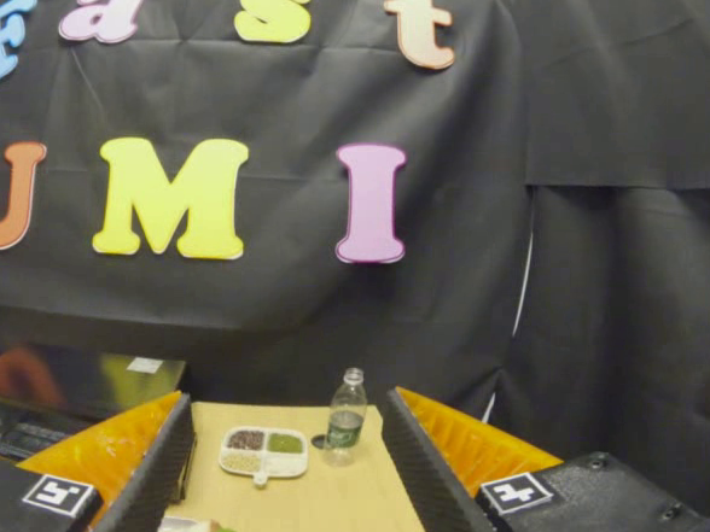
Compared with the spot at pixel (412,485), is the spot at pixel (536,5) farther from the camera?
yes
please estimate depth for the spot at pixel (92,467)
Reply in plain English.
Measured from the camera, the spot at pixel (92,467) is 7.5 cm away.
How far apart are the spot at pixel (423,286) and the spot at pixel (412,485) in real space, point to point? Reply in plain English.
The vector from the spot at pixel (423,286) to the spot at pixel (412,485) has a length of 79.1 cm.
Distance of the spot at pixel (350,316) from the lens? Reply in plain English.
The camera is separated from the spot at pixel (350,316) by 85.3 cm.
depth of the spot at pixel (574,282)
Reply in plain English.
From the viewpoint of this photo, the spot at pixel (574,282) is 77.1 cm away.
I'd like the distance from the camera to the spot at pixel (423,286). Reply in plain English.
As far as I can tell, the spot at pixel (423,286) is 88.8 cm from the camera.
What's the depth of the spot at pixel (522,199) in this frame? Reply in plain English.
The distance between the camera and the spot at pixel (522,199) comes out to 92.2 cm.
